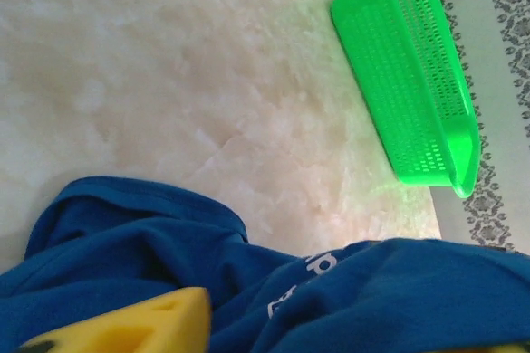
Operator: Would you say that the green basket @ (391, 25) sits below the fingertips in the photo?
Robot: No.
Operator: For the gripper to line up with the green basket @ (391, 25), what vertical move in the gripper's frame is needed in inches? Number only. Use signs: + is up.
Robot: 1.9
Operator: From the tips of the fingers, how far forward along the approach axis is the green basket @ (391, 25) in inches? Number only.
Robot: 15.9
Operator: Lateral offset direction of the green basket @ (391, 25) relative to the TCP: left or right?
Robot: right
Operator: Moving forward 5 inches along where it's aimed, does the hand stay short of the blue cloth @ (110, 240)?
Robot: No.
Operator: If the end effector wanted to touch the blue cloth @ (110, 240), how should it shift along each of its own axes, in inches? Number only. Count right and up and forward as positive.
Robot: [-3.7, -1.7, 3.4]
